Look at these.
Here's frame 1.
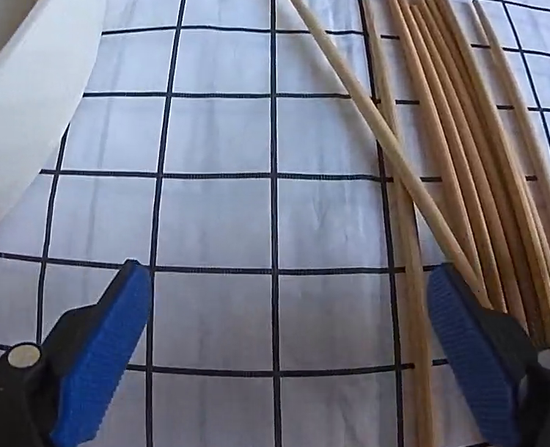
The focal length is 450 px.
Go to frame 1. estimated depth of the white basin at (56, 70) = 135 mm
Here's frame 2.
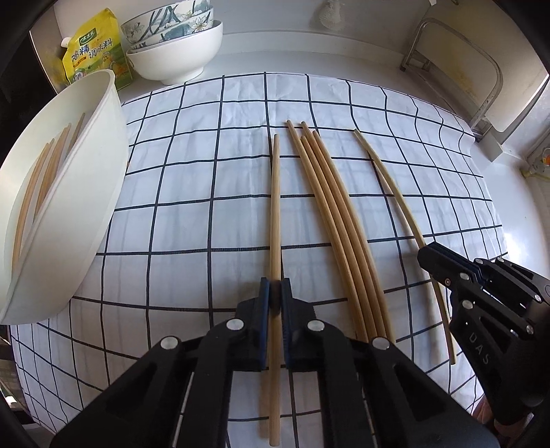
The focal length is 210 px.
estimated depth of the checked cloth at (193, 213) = 146 mm
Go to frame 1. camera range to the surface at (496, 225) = 180 mm
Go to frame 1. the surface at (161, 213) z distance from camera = 178 mm
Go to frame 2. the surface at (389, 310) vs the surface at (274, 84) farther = the surface at (274, 84)
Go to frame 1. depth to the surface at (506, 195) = 185 mm
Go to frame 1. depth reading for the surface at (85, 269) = 169 mm
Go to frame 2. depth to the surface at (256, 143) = 174 mm
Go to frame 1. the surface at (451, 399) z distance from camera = 162 mm
